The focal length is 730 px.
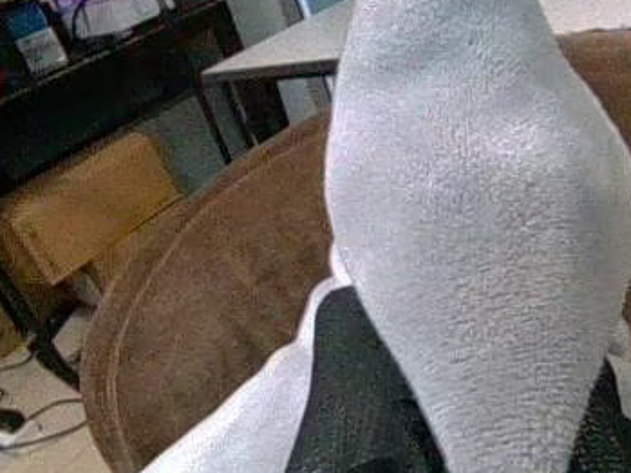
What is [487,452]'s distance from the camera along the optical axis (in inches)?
2.34

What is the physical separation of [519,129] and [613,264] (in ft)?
0.048

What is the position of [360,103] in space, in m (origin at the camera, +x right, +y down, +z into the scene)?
(0.005, -0.013, 0.072)

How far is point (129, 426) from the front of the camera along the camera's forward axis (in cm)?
73.8

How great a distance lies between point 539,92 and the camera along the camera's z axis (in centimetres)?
6.5

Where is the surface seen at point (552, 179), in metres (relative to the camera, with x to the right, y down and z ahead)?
(0.020, -0.005, 0.061)

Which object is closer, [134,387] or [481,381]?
[481,381]

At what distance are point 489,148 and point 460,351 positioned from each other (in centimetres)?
1.8

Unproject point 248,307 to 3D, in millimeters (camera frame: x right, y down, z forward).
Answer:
(-67, 73, 752)

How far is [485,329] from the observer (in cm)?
6.1

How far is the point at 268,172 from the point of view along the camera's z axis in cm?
77.3

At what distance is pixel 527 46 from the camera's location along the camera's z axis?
67 millimetres

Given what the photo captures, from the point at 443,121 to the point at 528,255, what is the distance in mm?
15

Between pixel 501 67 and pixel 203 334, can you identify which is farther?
pixel 203 334

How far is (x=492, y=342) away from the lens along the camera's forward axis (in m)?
0.060

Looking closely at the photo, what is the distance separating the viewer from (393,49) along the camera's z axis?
70mm

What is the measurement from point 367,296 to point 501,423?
0.69 inches

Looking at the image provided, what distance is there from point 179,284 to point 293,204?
14.0cm

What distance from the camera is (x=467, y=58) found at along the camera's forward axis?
67 mm

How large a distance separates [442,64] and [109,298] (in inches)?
29.89

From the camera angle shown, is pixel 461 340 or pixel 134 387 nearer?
pixel 461 340
